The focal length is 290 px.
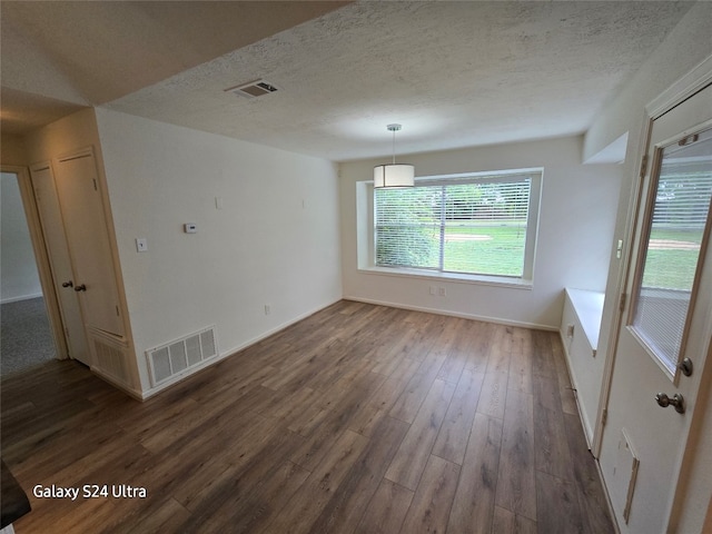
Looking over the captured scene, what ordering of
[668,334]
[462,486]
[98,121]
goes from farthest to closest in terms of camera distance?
[98,121] > [462,486] > [668,334]

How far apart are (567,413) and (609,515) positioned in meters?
0.86

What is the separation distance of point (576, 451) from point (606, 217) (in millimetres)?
2645

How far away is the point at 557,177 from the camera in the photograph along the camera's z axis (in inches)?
136

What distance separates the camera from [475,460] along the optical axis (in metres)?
1.90

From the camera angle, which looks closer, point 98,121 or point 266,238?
point 98,121

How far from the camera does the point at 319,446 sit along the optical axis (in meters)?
2.03

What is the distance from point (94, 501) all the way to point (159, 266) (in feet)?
5.53

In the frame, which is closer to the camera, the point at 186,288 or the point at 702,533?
the point at 702,533

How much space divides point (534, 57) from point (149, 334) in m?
3.47

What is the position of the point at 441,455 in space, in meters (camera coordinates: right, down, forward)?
(0.57, 1.26, 1.94)

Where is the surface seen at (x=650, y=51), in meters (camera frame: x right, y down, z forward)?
(1.54, -1.13, 1.52)

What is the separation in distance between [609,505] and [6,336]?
6.46 meters

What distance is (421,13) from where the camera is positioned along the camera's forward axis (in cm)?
121

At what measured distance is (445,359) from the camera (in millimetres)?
3174

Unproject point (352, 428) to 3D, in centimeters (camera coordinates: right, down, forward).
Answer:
(-3, 123, 220)

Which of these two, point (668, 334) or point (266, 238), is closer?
point (668, 334)

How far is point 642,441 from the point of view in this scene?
130 cm

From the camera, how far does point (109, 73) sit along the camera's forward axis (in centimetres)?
181

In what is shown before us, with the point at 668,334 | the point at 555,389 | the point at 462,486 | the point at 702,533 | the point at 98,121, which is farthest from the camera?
the point at 555,389

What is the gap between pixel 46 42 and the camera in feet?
5.59

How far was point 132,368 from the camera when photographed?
2562 millimetres

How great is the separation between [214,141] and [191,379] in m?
2.41
